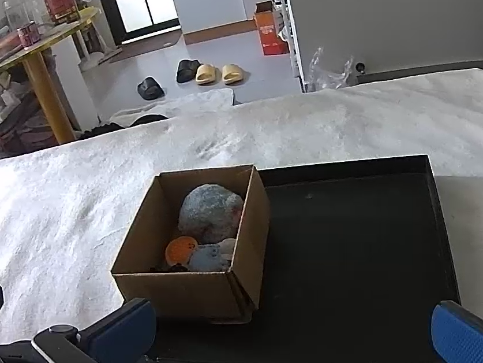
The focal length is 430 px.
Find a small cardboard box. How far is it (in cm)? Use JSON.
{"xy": [188, 289], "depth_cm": 41.8}
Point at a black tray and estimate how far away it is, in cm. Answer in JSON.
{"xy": [355, 245], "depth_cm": 52.0}
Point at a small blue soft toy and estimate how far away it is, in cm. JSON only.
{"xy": [206, 259], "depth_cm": 47.9}
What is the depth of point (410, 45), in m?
1.661
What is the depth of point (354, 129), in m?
0.747
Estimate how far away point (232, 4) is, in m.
2.536
